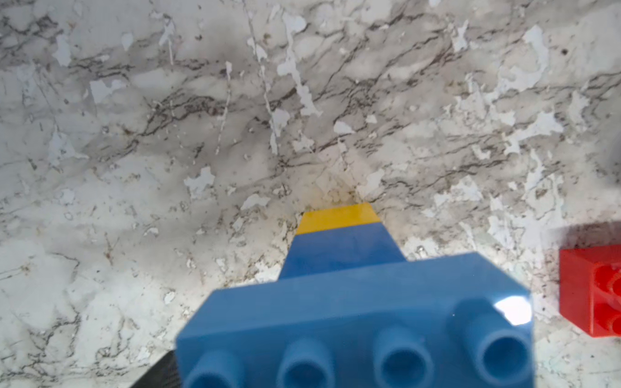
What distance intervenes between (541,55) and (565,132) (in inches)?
1.38

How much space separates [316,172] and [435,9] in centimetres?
8.6

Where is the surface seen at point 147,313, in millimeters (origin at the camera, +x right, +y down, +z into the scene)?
(-85, 59, 164)

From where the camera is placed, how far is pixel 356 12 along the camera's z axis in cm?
13.7

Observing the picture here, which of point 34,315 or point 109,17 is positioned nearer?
point 109,17

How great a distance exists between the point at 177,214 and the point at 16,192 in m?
0.083

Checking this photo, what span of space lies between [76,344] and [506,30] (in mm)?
260

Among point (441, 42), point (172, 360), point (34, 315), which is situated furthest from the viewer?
point (34, 315)

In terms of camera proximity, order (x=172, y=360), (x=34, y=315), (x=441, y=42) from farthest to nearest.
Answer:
(x=34, y=315) > (x=441, y=42) > (x=172, y=360)

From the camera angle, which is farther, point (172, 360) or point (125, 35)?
point (125, 35)

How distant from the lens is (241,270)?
15.8 centimetres

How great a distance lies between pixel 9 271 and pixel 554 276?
10.93 inches

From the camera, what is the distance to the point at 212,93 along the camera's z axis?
0.146 meters

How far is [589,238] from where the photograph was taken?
0.475 feet

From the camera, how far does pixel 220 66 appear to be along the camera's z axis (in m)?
0.144

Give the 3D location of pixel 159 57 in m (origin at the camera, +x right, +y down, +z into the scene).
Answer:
(-0.070, -0.060, 0.145)

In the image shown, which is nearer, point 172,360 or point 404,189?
point 172,360

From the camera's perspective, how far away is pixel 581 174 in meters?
0.141

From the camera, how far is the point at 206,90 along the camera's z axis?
14.6 cm

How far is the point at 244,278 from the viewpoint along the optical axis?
0.158 meters

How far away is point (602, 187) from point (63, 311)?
277 millimetres

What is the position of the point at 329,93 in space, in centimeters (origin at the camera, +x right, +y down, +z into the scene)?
(0.9, -4.4, 14.3)

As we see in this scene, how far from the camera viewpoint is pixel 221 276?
159mm
